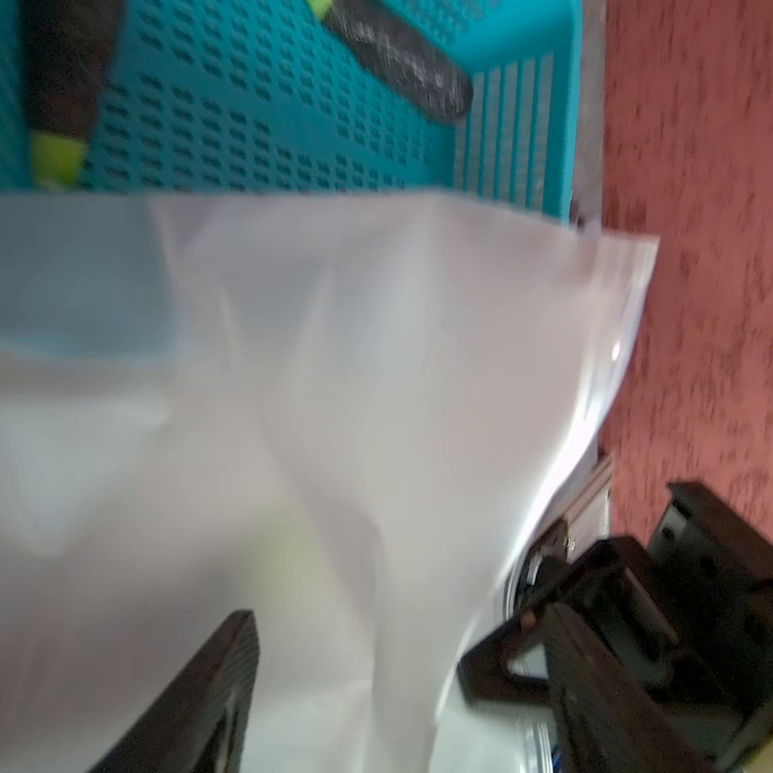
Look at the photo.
Q1. Looking at this frame, should the TCP go left to align with the teal basket at pixel (243, 103)? True or false?
A1. True.

Q2. Along the gripper's pointing direction, how far is the fingertip plane from the teal basket at pixel (243, 103)? A rough figure will do. Reply in plain English.
A2. Around 232 mm forward.

Q3. For the teal basket at pixel (243, 103), give the up-or-down offset from the gripper's boresight in the wrist image. A rough figure will do. Reply in plain English.
A3. Should be 110 mm up.

